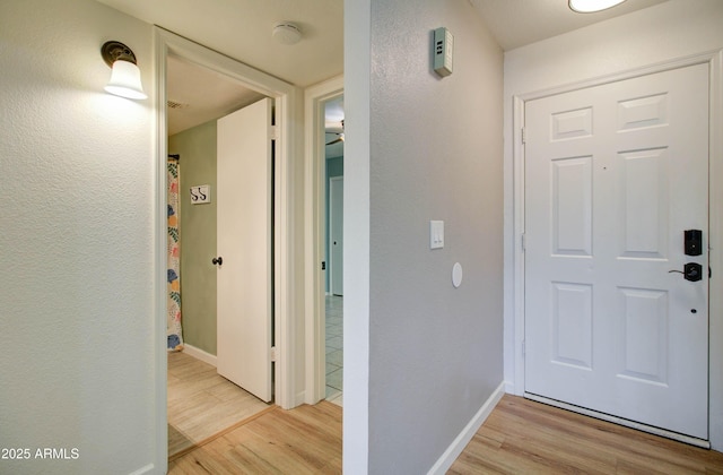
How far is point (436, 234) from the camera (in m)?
1.485
